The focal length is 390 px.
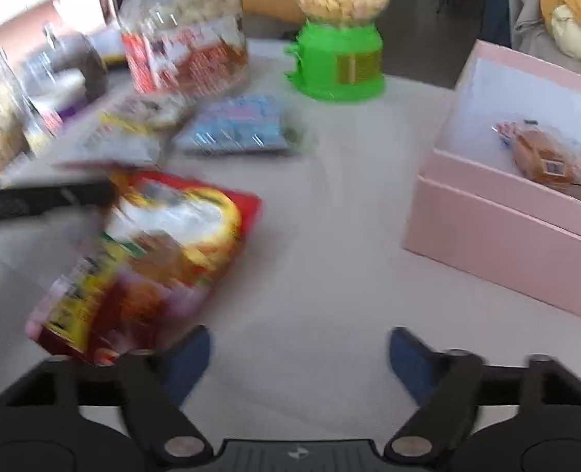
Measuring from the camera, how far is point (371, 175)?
252 mm

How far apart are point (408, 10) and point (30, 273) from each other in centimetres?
293.6

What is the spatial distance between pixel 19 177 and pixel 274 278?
26.4 cm

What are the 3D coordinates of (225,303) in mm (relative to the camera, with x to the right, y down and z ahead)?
(-33, 34, 191)

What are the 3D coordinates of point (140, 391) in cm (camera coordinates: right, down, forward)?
(-3.1, 3.2, 7.1)

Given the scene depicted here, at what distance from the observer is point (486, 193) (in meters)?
0.158

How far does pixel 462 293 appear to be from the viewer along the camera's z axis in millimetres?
185

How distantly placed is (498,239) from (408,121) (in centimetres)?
16.3

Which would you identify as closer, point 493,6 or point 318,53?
point 318,53

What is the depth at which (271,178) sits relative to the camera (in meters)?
0.255

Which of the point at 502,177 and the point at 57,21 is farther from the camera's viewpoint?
the point at 57,21

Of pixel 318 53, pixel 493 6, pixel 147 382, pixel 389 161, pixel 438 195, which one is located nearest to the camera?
pixel 147 382

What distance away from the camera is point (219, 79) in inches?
12.77

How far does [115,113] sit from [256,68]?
0.170 meters

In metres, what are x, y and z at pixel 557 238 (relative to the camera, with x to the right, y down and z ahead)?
(0.123, 0.001, 0.147)

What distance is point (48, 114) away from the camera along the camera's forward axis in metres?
0.418

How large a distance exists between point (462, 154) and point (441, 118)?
56 millimetres

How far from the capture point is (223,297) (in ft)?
0.632

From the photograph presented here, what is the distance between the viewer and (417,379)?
100mm

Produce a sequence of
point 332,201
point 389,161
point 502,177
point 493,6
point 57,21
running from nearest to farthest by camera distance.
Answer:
point 502,177 → point 332,201 → point 389,161 → point 493,6 → point 57,21

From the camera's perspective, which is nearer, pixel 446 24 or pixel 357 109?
pixel 357 109

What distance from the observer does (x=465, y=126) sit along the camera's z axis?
291 millimetres

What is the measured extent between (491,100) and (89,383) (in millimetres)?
347
